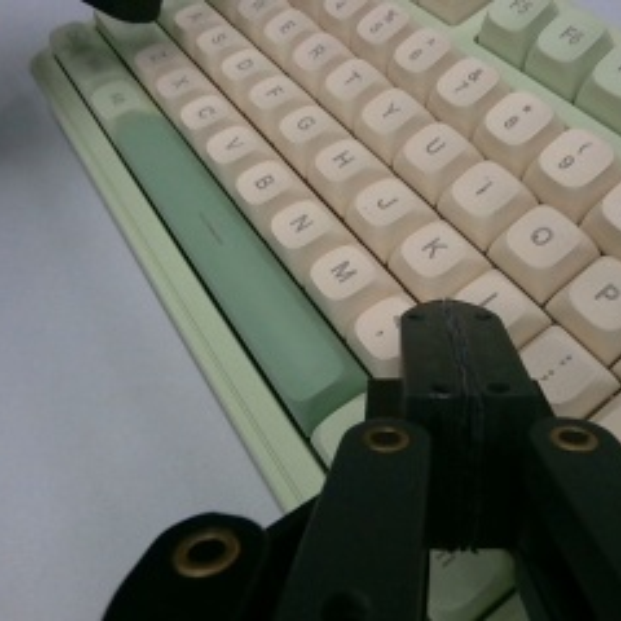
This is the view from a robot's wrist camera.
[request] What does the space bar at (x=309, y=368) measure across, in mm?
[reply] About 17 millimeters.
